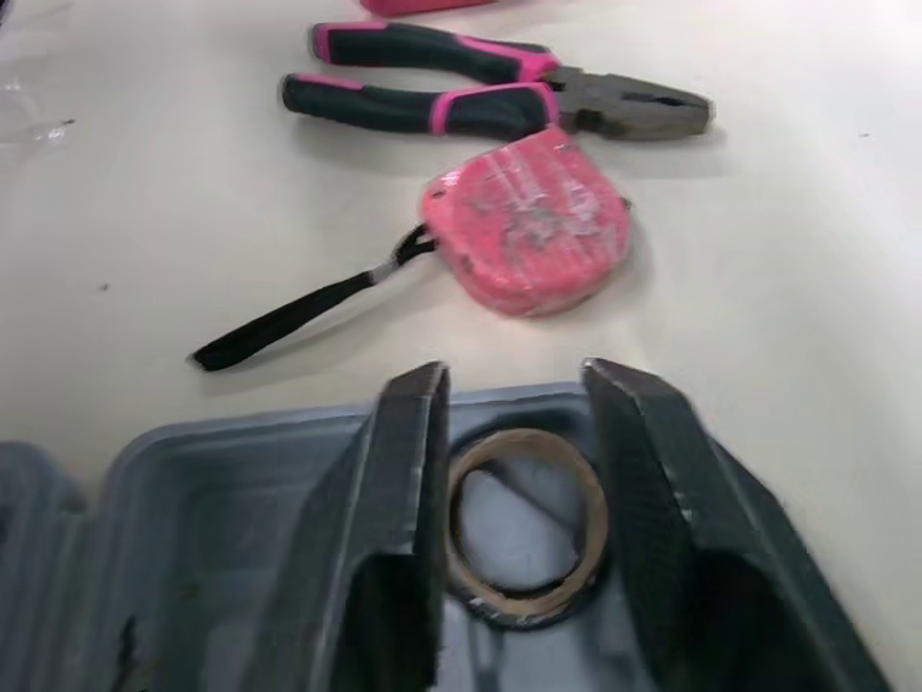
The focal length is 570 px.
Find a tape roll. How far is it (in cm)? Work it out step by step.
Location: (545, 606)
Edges: (526, 428), (526, 627)
Span in pixels = 627 − 428 = 199 px
Physical span ≈ 4.1 cm
Distance from the camera = focal length × physical span / span in pixels = 570 × 4.1 / 199 = 11.7 cm
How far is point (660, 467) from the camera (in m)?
0.07
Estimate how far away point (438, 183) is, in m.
0.17
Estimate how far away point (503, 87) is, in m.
0.19
